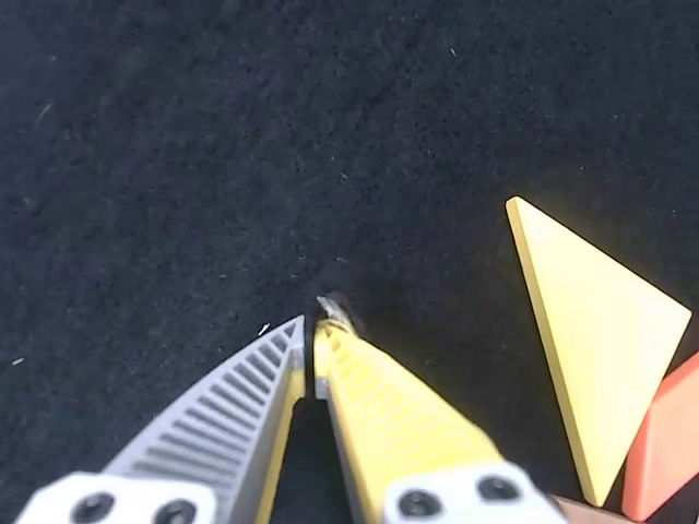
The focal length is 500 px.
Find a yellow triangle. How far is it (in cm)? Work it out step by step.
Location: (590, 340)
Edge pixels: (545, 355), (690, 316)
Apparent span = √((690 - 545)² + (355 - 316)²) = 150 px
True span ≈ 4.8 cm
Depth = focal length × true span / apparent span = 500 × 4.8 / 150 = 16.0 cm
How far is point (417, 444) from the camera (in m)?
0.087
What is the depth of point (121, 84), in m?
0.151
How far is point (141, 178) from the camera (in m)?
0.148
